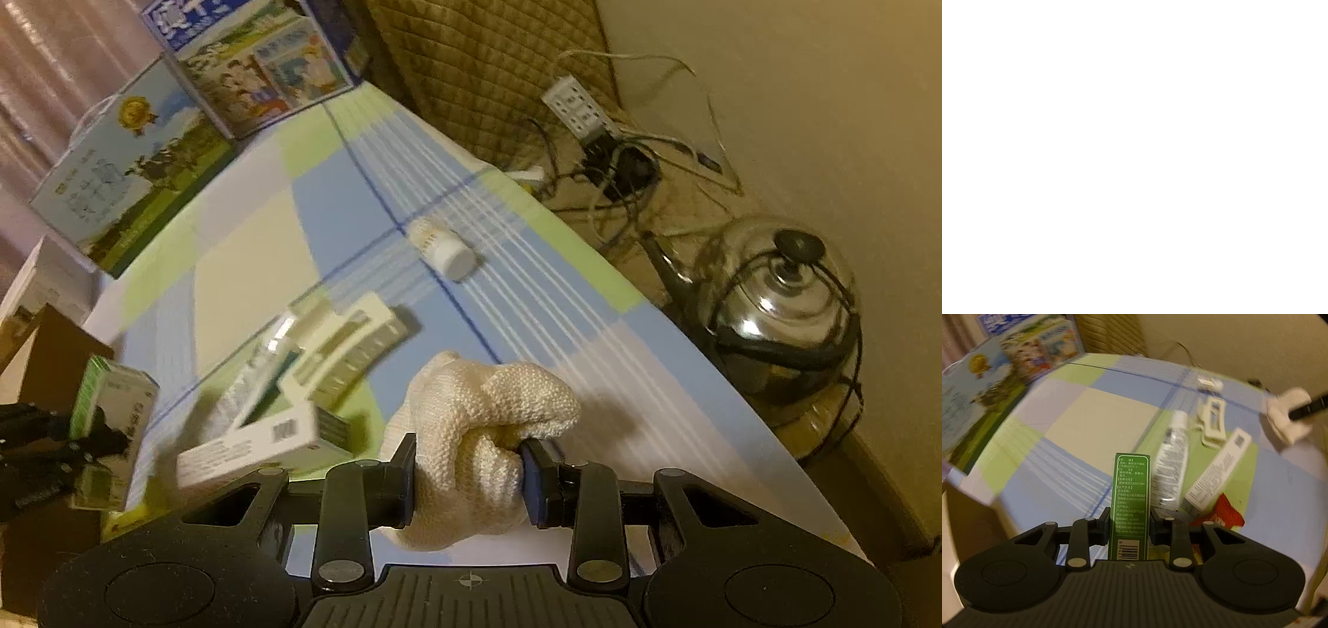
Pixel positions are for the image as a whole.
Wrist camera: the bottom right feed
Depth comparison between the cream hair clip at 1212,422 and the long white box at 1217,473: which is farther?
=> The cream hair clip.
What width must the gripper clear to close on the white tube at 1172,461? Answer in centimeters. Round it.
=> ~4 cm.
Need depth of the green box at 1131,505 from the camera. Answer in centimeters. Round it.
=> ~13 cm.
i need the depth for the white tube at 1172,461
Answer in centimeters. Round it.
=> ~22 cm.
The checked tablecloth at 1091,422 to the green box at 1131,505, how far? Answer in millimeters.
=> ~198 mm.
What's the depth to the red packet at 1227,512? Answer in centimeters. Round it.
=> ~16 cm.
